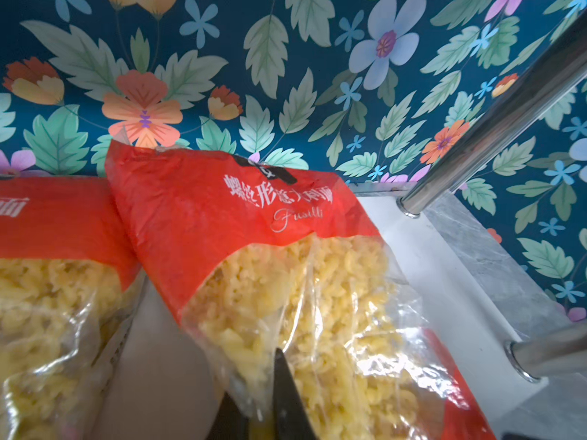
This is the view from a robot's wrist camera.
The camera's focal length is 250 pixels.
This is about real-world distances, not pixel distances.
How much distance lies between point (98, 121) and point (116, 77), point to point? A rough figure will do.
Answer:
Close to 5 centimeters.
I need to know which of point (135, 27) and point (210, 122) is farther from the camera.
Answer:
Probably point (210, 122).
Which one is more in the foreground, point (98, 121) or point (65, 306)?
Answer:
Should be point (65, 306).
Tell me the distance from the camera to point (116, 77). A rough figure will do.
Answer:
20 centimeters from the camera.
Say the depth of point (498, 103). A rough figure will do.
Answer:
Depth: 24 centimeters.
